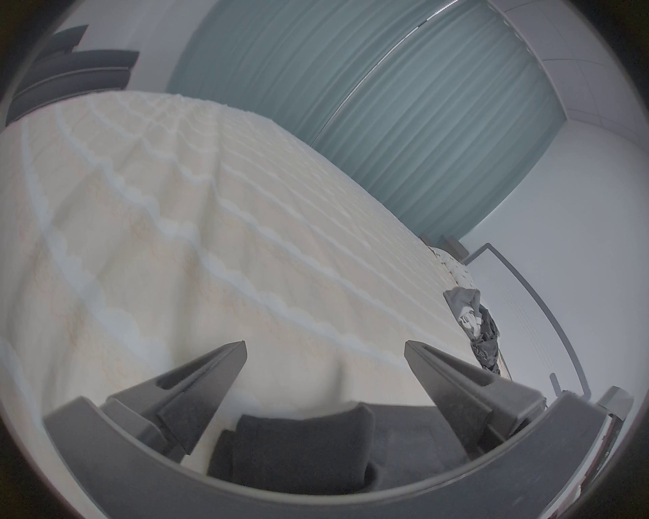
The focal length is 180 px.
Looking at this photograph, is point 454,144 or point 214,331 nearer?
point 214,331

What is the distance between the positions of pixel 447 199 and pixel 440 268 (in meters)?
0.922

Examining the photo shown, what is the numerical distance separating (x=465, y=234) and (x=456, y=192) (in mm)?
542

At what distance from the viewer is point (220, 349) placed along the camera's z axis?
7.2 centimetres

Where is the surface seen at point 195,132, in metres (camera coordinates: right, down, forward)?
(-0.230, -0.233, 0.230)

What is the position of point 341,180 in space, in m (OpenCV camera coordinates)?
(0.086, -0.346, 0.725)

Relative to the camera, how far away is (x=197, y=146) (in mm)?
203

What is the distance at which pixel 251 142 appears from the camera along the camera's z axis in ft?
1.184

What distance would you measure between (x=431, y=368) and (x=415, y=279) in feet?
1.390

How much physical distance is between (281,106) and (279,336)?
1.637 metres

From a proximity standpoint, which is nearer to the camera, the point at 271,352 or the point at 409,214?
the point at 271,352

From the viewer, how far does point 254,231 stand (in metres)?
0.172

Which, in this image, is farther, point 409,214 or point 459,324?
point 409,214

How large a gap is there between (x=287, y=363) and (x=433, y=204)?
1841mm

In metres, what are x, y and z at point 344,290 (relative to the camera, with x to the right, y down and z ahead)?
(0.027, 0.036, 0.207)

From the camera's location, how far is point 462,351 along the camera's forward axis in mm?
359

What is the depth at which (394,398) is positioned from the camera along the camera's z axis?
5.45 inches

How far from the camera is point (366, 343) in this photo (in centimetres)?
16.8

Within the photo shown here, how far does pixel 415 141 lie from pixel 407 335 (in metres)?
1.570

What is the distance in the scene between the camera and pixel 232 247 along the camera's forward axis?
0.465ft

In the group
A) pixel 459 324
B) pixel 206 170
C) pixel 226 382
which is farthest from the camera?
pixel 459 324

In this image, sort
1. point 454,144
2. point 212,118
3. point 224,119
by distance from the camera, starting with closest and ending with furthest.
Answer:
point 212,118
point 224,119
point 454,144

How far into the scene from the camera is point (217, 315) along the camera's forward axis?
0.326 ft
